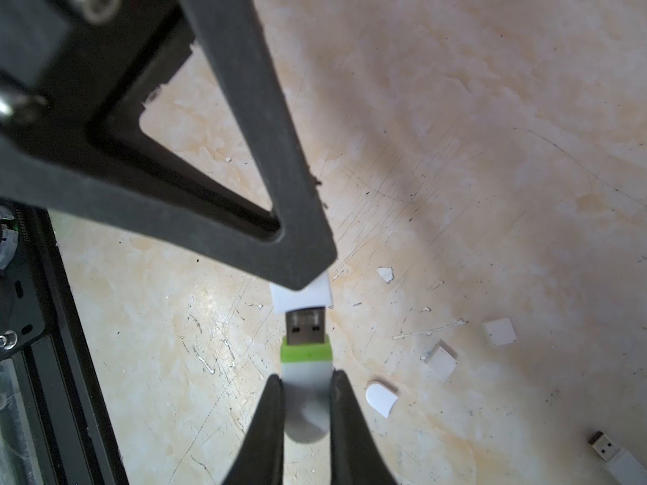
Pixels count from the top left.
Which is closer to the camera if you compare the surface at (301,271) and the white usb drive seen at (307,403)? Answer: The surface at (301,271).
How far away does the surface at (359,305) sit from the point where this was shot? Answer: Around 0.227 meters.
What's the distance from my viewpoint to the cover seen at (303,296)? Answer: Around 0.077 meters.
